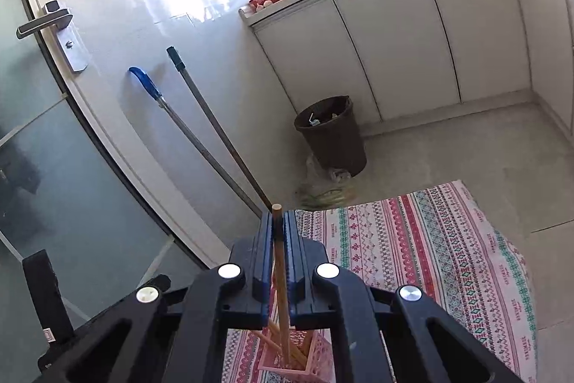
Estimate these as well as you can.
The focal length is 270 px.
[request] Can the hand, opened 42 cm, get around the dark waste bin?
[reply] yes
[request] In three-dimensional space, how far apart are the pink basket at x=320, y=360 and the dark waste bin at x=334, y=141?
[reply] 81.7 cm
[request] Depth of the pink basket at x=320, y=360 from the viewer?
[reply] 28.4 cm
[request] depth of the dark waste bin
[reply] 101.0 cm
